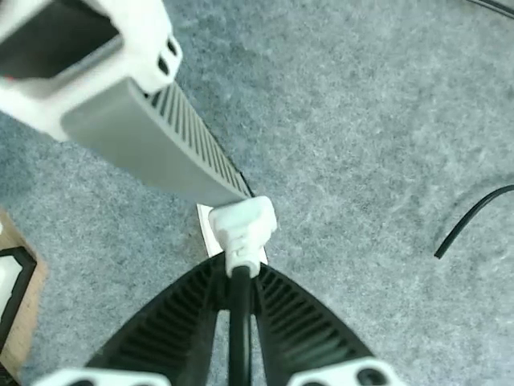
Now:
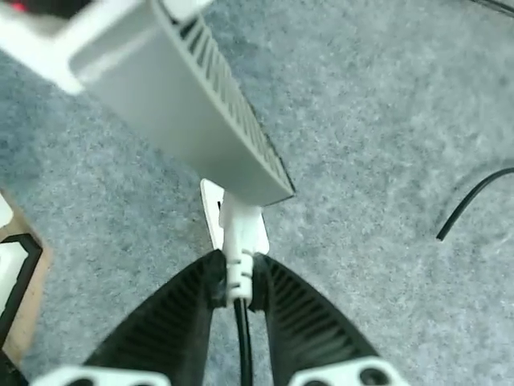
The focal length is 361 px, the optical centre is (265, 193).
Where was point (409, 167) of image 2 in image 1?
[408, 182]
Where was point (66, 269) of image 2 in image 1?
[61, 283]
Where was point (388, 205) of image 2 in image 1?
[385, 221]
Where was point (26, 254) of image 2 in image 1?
[20, 268]
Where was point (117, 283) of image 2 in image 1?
[113, 297]
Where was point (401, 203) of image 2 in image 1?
[399, 219]
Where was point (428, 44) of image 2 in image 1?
[434, 53]
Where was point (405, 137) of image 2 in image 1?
[405, 151]
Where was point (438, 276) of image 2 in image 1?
[434, 293]
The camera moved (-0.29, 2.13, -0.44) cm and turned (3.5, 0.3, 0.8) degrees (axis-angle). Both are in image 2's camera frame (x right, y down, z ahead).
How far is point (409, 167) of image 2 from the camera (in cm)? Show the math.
Same point in image 1: (408, 182)
Lens distortion: small
With the camera's turn undone = (408, 182) rotated by (-3.5, -0.3, -0.8) degrees = (406, 202)
Shift in y = 202 - 167 = 35 px
Pixels from centre = 202 - 193 = 9 px
Depth = (focal length · move down - pixels from centre · move ahead) / shift = (361 · 2.13 - 9 · (-0.44)) / 35 = (768.93 - (-3.96)) / 35 = 772.89 / 35 = 22.1 cm
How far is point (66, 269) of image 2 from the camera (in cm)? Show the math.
Same point in image 1: (61, 283)
Lens distortion: small
With the camera's turn undone = (61, 283) rotated by (-3.5, -0.3, -0.8) degrees = (56, 310)
Shift in y = 310 - 269 = 41 px
Pixels from centre = 310 - 193 = 117 px
Depth = (focal length · move down - pixels from centre · move ahead) / shift = (361 · 2.13 - 117 · (-0.44)) / 41 = (768.93 - (-51.48)) / 41 = 820.41 / 41 = 20.0 cm
